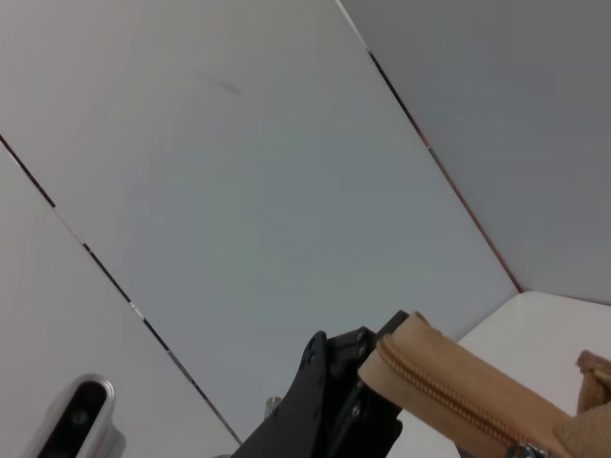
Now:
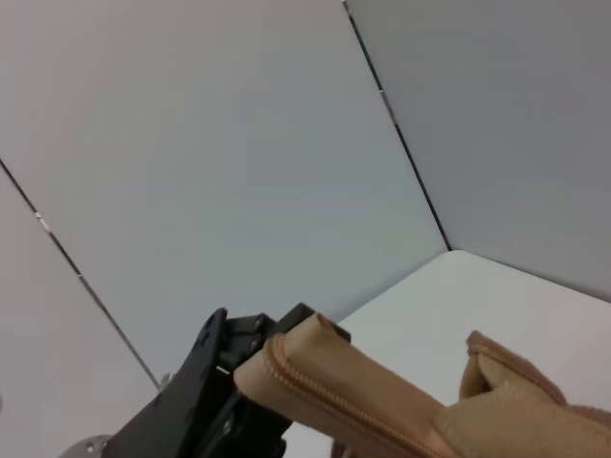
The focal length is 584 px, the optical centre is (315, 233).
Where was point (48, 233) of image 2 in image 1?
[143, 320]
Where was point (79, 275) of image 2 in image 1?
[168, 351]
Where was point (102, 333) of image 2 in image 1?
[194, 408]
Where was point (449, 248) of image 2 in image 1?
[520, 290]
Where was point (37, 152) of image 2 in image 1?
[126, 244]
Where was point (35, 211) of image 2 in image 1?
[129, 301]
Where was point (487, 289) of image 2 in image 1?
[565, 325]
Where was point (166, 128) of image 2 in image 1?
[236, 208]
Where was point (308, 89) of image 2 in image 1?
[360, 156]
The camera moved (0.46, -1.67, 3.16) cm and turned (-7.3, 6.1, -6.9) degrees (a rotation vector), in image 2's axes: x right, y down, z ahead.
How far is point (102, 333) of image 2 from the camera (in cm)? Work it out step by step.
In image 1: (194, 408)
Lens distortion: small
Without the rotation = (194, 408) rotated by (7.3, -6.1, 6.9) degrees = (116, 314)
Disparity in y = 314 - 333 = -19 px
Pixels from centre = 314 - 233 = 81 px
Depth = (focal length * move down - pixels from centre * move ahead) / disparity = (584 * (-1.67) - 81 * 3.16) / (-19) = (-975.28 - 255.96) / (-19) = -1231.24 / (-19) = 64.8 cm
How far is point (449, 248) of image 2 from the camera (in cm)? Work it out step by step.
In image 1: (520, 290)
Lens distortion: small
Without the rotation = (520, 290) rotated by (7.3, -6.1, 6.9) degrees = (448, 235)
Disparity in y = 235 - 248 = -13 px
Pixels from centre = 235 - 233 = 2 px
Depth = (focal length * move down - pixels from centre * move ahead) / disparity = (584 * (-1.67) - 2 * 3.16) / (-13) = (-975.28 - 6.32) / (-13) = -981.6 / (-13) = 75.5 cm
